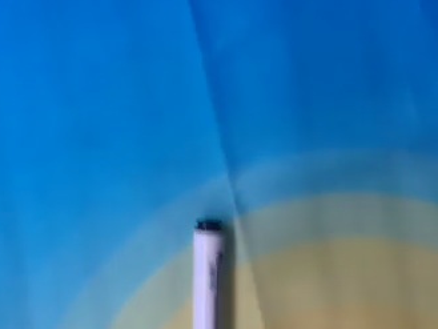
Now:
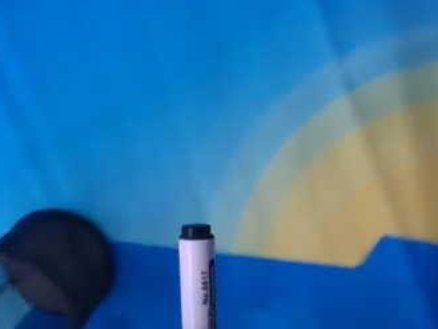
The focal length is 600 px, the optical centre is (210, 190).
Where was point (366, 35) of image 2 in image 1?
[263, 150]
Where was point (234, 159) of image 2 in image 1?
[86, 287]
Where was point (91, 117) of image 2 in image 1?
out of view
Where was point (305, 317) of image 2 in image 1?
out of view
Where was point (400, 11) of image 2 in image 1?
[304, 127]
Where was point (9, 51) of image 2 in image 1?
out of view
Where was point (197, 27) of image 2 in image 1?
[55, 114]
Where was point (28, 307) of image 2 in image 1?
out of view
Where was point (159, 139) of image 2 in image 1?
out of view
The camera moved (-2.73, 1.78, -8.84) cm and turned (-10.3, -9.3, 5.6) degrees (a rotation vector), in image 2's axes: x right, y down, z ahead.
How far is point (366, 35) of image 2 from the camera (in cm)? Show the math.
Same point in image 1: (263, 150)
Lens distortion: small
Corrected for the turn = (263, 150) rotated by (10.3, 9.3, -5.6) degrees = (357, 26)
Shift in x = 357 − 366 = -9 px, too small to triangulate
Depth by eye ≈ 38.1 cm
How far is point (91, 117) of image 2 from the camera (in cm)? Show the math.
Same point in image 1: out of view, so can't triangulate
Depth by eye ≈ 41.4 cm
